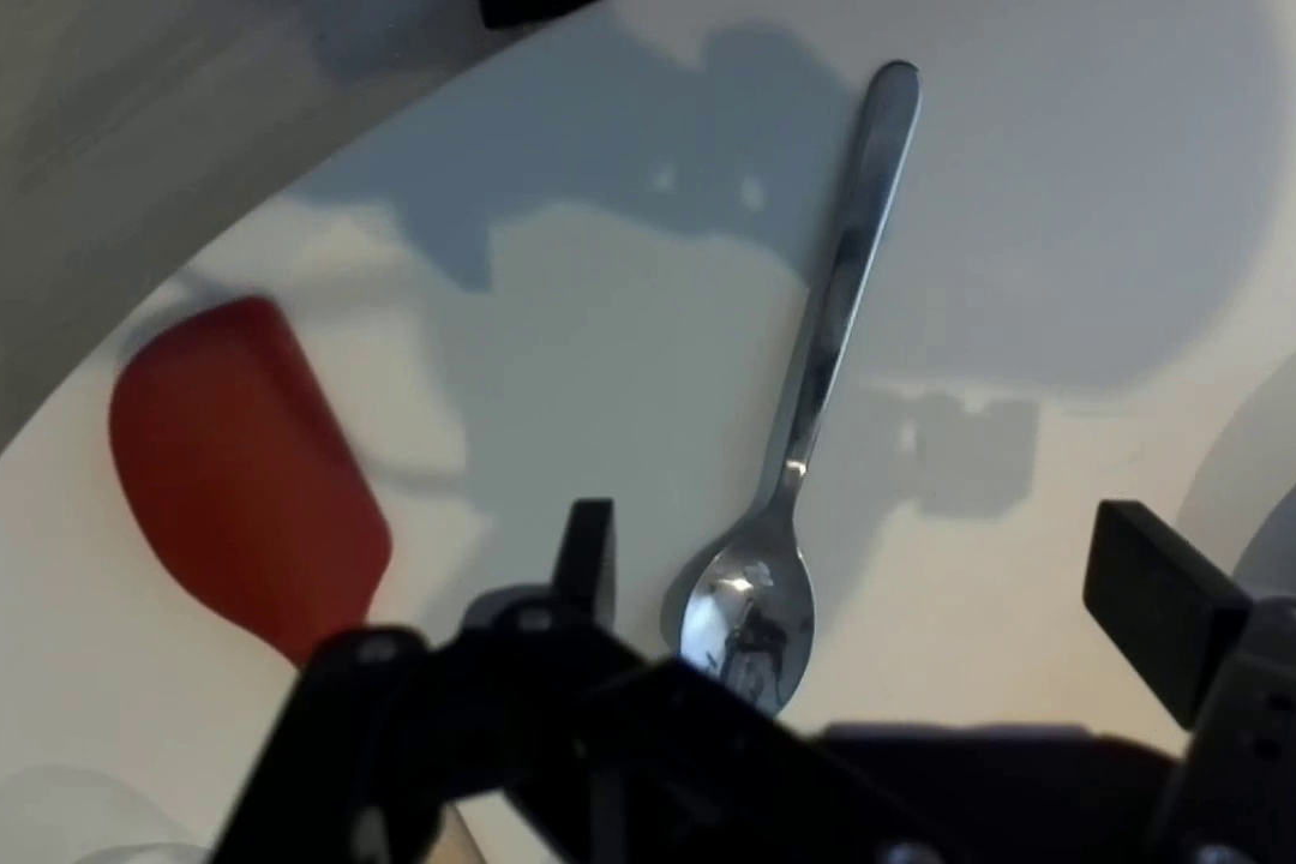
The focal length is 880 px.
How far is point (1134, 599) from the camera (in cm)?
14.3
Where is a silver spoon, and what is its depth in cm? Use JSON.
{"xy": [749, 616], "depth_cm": 26.6}
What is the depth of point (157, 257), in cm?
100.1
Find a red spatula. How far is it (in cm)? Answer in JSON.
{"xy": [247, 493], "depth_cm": 24.8}
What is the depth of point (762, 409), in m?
0.253
